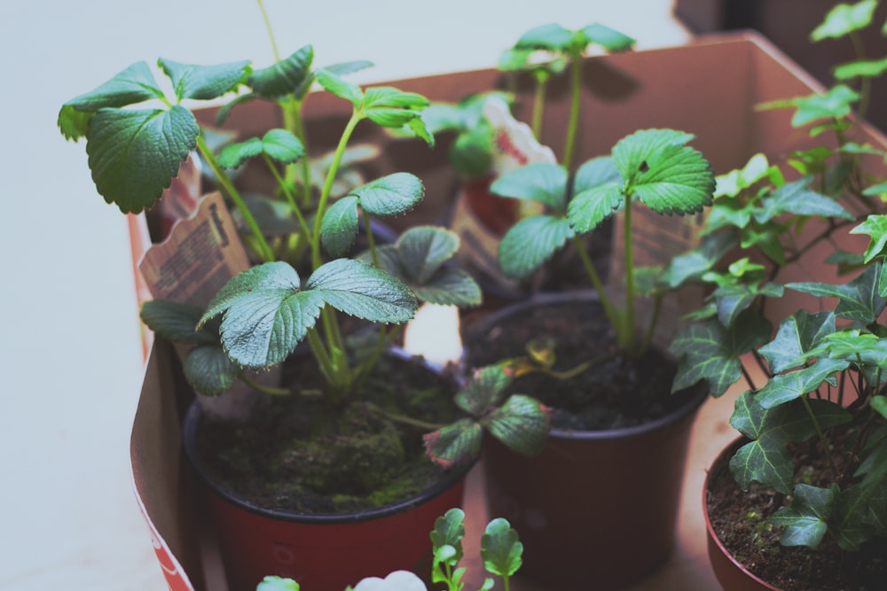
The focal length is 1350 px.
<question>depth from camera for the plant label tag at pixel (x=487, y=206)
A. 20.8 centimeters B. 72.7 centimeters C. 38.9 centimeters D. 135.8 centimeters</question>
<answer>B</answer>
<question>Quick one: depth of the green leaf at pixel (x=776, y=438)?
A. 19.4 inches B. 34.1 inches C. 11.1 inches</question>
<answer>A</answer>
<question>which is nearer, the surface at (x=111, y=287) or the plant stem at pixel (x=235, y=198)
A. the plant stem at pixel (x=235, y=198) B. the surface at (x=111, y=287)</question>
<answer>A</answer>
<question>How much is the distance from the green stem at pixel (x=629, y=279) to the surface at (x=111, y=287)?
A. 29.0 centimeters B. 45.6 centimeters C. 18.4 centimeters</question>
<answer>A</answer>
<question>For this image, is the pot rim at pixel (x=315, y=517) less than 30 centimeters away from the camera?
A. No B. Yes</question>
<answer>A</answer>
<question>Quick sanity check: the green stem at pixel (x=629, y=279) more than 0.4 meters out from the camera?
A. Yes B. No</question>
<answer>A</answer>
